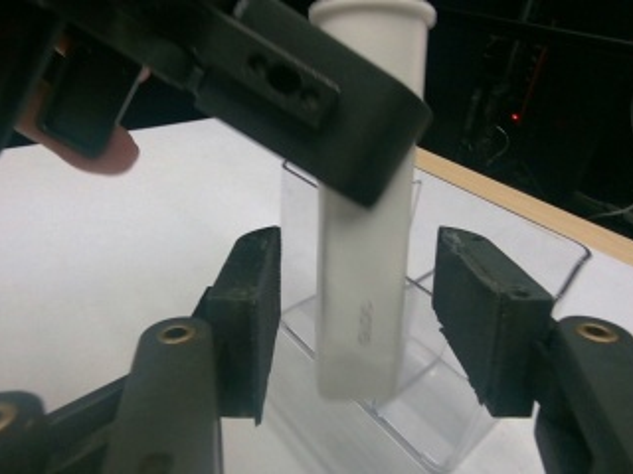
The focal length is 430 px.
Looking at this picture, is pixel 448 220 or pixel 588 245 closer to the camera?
pixel 448 220

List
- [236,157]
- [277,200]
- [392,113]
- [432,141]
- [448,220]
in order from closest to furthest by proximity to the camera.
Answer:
[392,113]
[448,220]
[277,200]
[236,157]
[432,141]

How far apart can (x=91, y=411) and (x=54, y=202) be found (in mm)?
337

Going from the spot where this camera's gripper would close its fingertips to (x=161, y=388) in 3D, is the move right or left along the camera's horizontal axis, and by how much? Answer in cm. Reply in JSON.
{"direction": "left", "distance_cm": 3.4}

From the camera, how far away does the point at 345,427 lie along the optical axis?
0.206 m

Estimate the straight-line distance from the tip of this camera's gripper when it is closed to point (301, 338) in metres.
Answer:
0.144

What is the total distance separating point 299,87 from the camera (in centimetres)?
6.0

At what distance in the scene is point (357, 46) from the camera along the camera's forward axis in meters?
0.069

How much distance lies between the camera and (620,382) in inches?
2.76

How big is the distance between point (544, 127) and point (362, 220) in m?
1.761

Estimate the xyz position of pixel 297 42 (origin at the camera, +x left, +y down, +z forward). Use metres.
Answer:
(0.003, -0.028, 0.061)

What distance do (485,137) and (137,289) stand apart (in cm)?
180.2

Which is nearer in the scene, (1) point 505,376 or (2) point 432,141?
(1) point 505,376

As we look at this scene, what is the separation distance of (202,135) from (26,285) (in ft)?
0.927

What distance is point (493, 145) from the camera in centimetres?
181.9

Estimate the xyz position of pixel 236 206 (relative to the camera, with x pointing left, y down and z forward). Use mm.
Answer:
(69, -27, 374)

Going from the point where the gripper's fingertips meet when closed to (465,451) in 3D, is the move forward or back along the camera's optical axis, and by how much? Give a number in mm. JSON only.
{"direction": "forward", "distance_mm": 77}

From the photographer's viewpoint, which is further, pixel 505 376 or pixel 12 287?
pixel 12 287

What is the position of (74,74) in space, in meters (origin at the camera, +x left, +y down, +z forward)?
(0.052, -0.035, 0.093)

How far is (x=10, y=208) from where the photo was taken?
340 mm

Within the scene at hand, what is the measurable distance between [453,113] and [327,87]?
1711mm

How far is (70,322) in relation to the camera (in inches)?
9.71

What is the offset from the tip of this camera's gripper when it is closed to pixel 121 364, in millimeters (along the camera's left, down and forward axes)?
(112, 61, 114)

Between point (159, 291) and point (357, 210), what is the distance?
0.759ft

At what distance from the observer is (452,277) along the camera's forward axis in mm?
112

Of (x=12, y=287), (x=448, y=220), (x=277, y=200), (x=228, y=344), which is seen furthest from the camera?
(x=277, y=200)

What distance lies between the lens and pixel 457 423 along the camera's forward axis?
17.1 cm
